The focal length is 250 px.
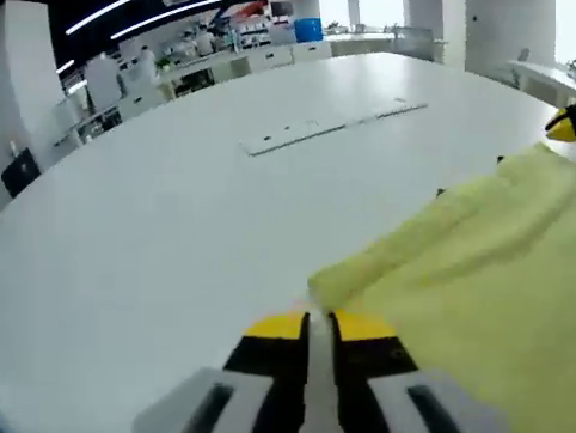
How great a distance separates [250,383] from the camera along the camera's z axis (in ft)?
0.214

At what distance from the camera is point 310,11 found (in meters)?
4.541

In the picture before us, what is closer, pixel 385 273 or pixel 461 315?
pixel 461 315

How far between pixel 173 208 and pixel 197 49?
17.954 ft

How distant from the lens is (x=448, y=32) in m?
2.403

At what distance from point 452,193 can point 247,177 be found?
19.0cm

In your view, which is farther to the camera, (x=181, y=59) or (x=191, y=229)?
(x=181, y=59)

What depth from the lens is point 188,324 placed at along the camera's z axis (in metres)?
0.142

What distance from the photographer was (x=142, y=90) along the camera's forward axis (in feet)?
5.358

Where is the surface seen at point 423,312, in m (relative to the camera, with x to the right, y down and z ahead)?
(0.069, 0.051, 0.112)

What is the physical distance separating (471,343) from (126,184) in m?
0.409

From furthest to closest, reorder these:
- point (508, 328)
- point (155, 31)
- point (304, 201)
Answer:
1. point (155, 31)
2. point (304, 201)
3. point (508, 328)

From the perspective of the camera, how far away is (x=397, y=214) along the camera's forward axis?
17.8 centimetres

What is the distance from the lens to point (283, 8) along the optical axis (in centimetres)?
350.5

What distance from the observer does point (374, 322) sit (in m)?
0.099

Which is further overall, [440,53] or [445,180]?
[440,53]

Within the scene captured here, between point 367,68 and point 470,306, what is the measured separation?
2.175ft

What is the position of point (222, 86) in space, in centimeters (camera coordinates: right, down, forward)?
(-20.5, -38.5, 67.8)

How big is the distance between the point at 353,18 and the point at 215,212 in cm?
596.3

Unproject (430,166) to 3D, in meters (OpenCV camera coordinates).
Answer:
(0.137, -0.048, 0.215)

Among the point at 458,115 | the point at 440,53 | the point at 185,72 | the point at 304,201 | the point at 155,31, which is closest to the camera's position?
the point at 304,201

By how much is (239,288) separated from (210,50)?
5551mm

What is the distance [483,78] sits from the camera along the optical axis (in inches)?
19.06
